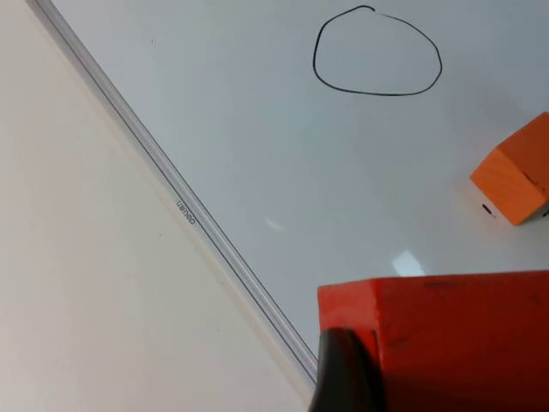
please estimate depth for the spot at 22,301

About 37.5 cm.

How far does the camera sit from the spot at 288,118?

About 42.8 cm.

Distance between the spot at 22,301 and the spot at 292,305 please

About 19.1 cm.

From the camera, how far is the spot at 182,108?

About 43.1 cm.

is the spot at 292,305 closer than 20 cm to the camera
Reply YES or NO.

NO.

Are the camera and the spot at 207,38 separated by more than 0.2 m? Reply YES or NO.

YES.

